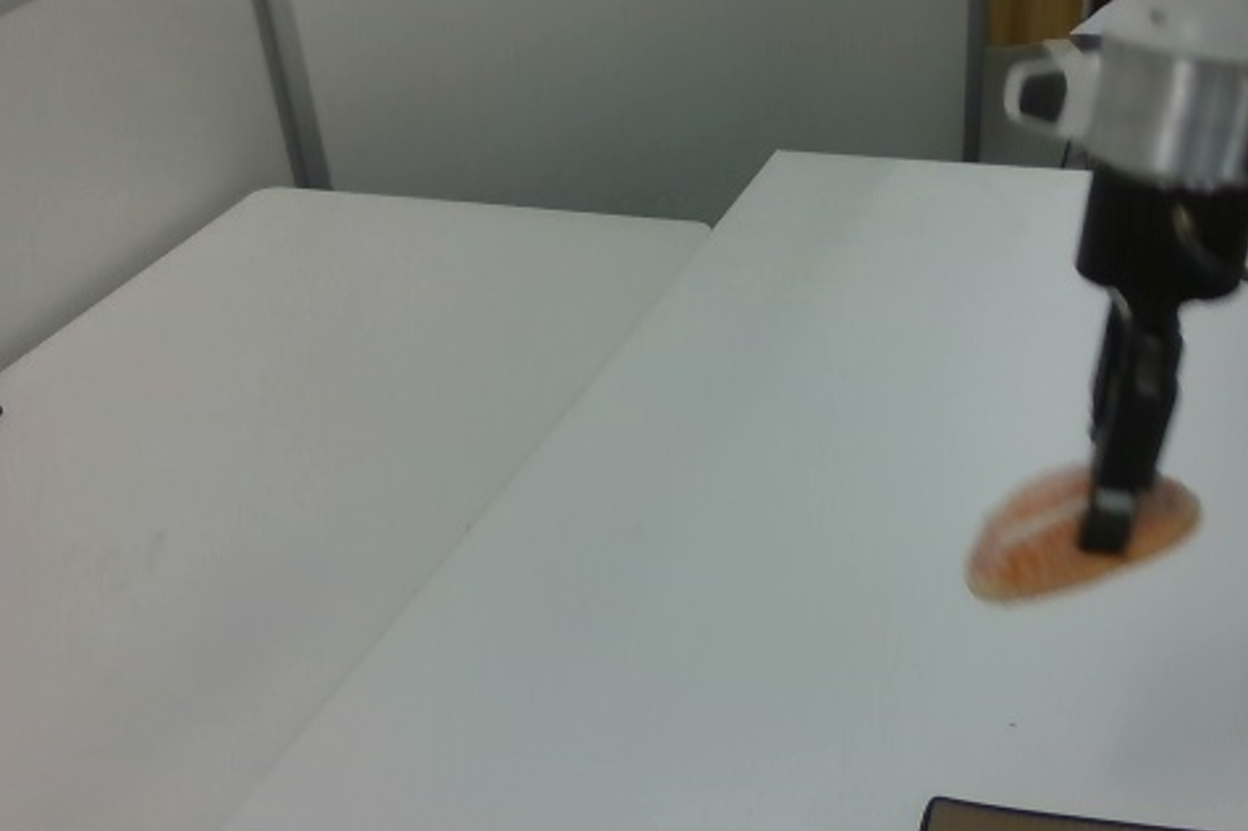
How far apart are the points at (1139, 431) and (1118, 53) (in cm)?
16.0
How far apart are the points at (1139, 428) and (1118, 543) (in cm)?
8.0
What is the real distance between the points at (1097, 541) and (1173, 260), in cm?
14.2
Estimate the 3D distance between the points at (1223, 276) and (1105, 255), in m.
0.052
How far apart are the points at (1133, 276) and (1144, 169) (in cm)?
4.8
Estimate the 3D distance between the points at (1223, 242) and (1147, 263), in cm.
3.3
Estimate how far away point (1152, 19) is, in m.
0.654
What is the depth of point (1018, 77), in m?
0.737
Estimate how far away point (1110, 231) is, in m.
0.702
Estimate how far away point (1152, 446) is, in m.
0.711
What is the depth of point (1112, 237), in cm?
70.2
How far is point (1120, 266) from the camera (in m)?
0.703
